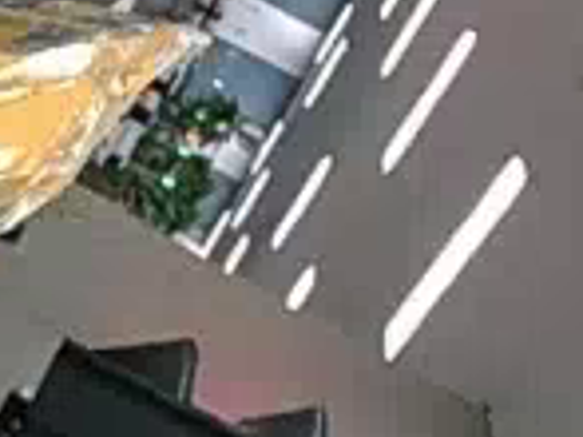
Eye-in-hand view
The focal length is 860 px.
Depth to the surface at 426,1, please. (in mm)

8475 mm

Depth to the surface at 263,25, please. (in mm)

14474 mm

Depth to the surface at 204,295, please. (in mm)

3139 mm

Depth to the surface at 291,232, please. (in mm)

9000 mm

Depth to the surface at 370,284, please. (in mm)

5642 mm

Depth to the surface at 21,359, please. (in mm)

2680 mm

